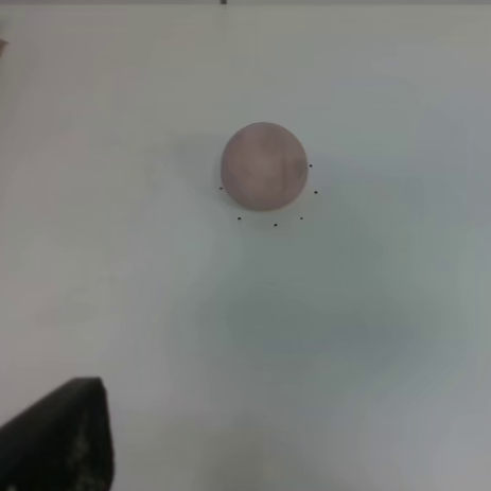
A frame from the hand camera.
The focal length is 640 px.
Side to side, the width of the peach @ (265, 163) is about 0.065 m.
